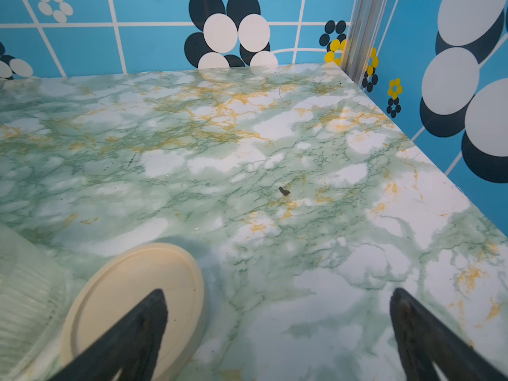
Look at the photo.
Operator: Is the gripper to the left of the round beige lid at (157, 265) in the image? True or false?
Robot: False.
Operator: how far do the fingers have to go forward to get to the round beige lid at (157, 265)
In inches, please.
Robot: About 2.1 inches.
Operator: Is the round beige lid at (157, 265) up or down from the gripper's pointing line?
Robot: Down.
